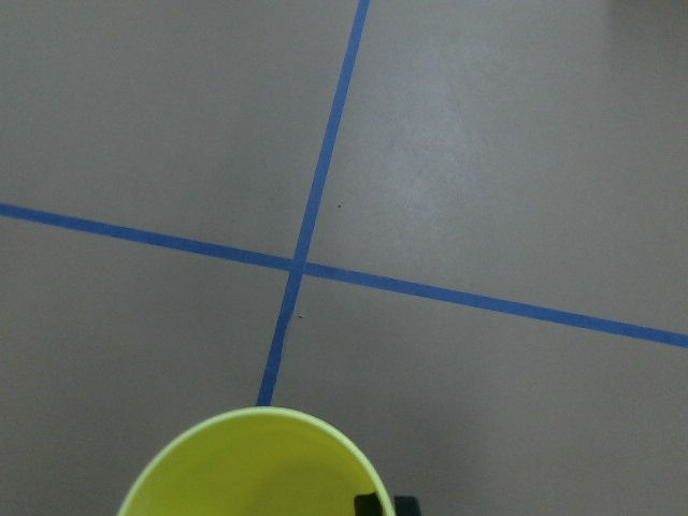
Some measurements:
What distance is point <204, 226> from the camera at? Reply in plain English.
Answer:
Close to 0.390 metres.
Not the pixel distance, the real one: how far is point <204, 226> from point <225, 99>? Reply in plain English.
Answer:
About 0.119 metres, straight-line.
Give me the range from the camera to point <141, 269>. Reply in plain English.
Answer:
Point <141, 269> sits about 0.376 metres away.
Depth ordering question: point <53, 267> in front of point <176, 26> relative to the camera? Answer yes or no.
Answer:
yes
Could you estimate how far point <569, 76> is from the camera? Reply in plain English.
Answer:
0.456 metres from the camera.
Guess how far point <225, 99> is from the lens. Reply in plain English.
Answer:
The depth is 0.428 metres.
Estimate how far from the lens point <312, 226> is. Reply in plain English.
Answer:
The camera is 0.395 metres from point <312, 226>.
